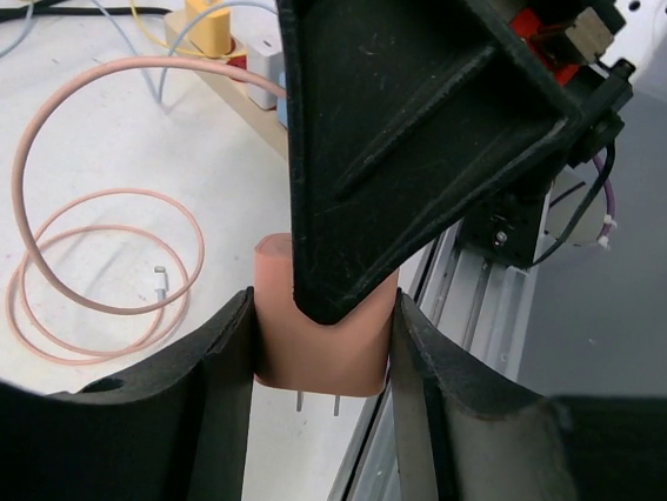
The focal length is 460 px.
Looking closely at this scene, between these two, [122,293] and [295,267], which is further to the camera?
[122,293]

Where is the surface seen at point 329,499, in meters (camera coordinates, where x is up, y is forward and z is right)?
(-0.159, 0.294, -0.002)

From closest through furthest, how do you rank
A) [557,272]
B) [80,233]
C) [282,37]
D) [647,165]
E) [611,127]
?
1. [282,37]
2. [611,127]
3. [80,233]
4. [557,272]
5. [647,165]

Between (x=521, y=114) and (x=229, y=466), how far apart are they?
0.10m

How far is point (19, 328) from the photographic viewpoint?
0.32 meters

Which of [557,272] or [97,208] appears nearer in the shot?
[97,208]

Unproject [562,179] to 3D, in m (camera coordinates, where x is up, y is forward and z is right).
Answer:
(0.075, 0.474, 0.241)

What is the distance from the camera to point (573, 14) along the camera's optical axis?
9.2 cm

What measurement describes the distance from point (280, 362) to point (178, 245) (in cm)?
26.2

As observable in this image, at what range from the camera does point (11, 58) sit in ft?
1.47

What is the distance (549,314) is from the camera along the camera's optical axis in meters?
0.39

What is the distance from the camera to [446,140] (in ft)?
0.34

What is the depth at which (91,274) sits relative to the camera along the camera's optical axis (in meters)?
0.35

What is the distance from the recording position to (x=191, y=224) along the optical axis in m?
0.38

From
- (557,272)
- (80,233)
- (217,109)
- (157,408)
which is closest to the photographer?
(157,408)

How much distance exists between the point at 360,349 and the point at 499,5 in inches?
3.65

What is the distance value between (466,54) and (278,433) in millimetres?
279

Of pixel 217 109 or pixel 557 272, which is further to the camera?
pixel 217 109

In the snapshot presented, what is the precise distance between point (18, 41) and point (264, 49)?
0.890 feet

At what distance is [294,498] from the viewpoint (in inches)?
11.47

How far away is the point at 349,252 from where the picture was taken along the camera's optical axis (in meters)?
0.11

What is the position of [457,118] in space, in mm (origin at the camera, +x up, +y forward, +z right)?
(29, 101, 27)
